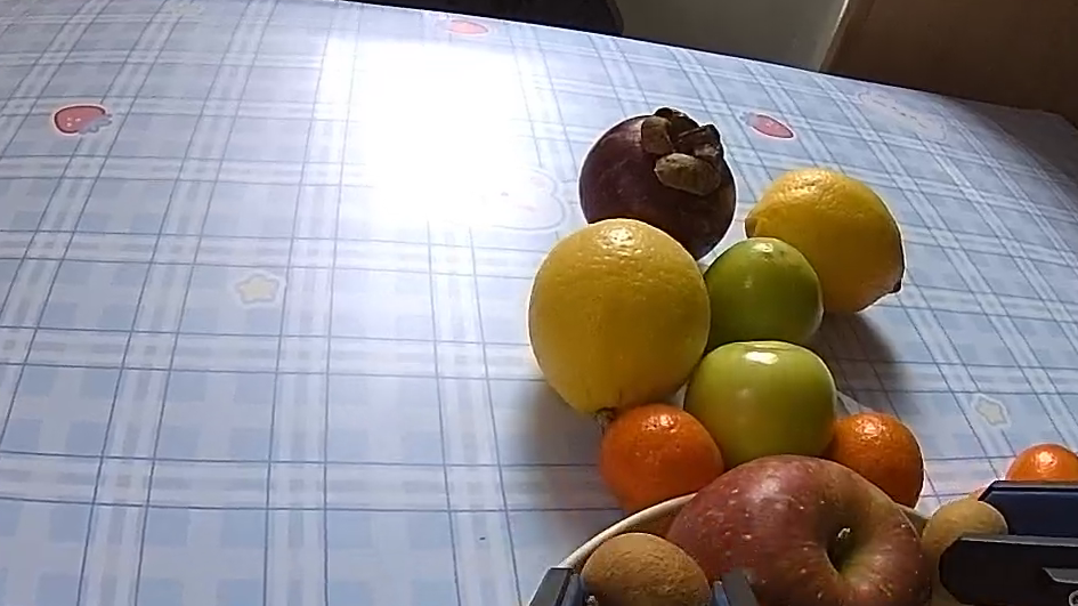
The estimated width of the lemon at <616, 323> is 2.1 in.
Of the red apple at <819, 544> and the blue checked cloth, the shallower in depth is the red apple.
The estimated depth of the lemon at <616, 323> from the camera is 9.5 in.
